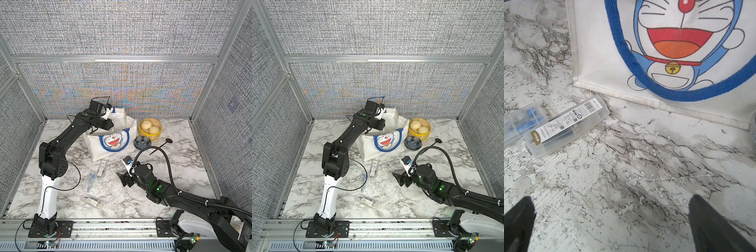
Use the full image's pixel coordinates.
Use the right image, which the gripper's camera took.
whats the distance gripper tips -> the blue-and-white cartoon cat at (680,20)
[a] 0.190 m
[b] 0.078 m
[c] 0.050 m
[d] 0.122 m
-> a
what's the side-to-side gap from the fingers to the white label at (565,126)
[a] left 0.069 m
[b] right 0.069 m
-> a
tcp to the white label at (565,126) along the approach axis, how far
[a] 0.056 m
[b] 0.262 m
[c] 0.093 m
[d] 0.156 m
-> d
